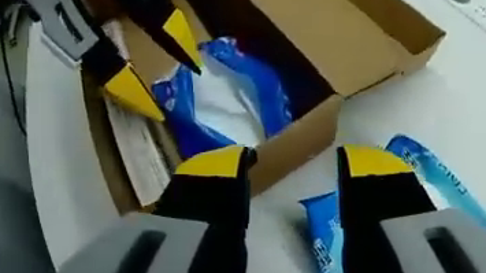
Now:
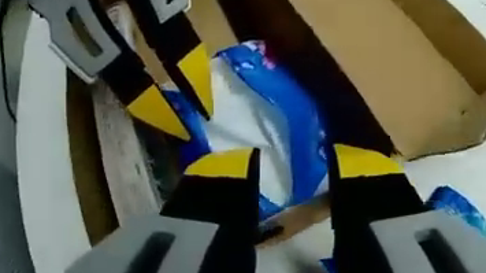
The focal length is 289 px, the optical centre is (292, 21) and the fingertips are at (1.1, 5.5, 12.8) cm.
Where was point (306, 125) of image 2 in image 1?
[273, 93]
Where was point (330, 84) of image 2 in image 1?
[288, 58]
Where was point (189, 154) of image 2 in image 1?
[179, 128]
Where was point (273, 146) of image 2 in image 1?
[248, 111]
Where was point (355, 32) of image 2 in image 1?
[305, 19]
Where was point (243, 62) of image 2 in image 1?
[219, 51]
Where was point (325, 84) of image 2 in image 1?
[284, 60]
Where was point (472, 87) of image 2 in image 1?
[409, 50]
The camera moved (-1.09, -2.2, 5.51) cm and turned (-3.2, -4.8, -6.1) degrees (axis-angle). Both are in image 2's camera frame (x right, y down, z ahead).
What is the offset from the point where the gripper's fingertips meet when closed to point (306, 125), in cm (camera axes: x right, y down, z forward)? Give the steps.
Same point in image 1: (273, 93)
Lens distortion: too large to triangulate
Depth by eye ≈ 16.4 cm
Right of the camera ≈ 0.8 cm
Down from the camera ≈ 6.2 cm
From the fingertips = (right, down, depth) - fingertips = (0.8, 6.2, 16.4) - (1.1, 5.5, 12.8) = (-0.3, 0.7, 3.6) cm
Between the fingers? no
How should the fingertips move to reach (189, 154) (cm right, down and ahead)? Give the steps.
Same point in image 1: (179, 128)
Lens distortion: too large to triangulate
Depth by eye ≈ 15.6 cm
Right of the camera ≈ -6.3 cm
Down from the camera ≈ 8.2 cm
From the fingertips = (right, down, depth) - fingertips = (-6.3, 8.2, 15.6) - (1.1, 5.5, 12.8) = (-7.4, 2.7, 2.8) cm
Between the fingers? no
